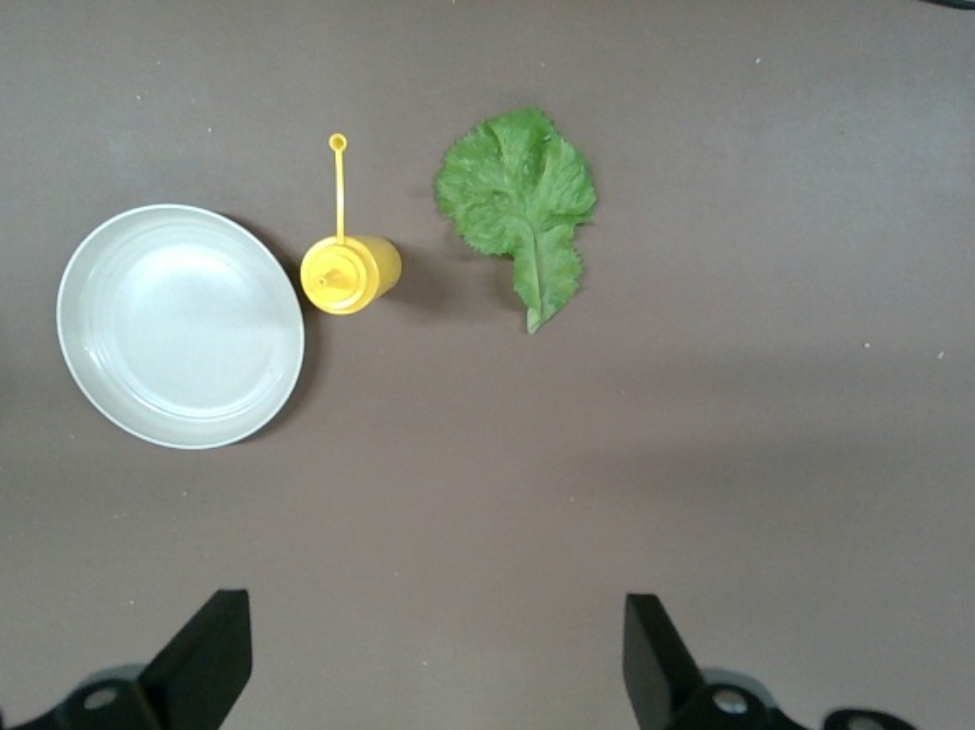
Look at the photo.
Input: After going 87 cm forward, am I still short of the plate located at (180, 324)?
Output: nope
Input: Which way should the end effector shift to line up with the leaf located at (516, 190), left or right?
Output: right
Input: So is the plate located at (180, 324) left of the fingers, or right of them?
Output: left
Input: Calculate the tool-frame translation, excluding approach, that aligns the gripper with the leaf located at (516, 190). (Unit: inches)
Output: right: 1.5 in, up: 6.5 in
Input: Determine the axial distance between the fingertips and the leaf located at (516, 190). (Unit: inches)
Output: around 14.0 in
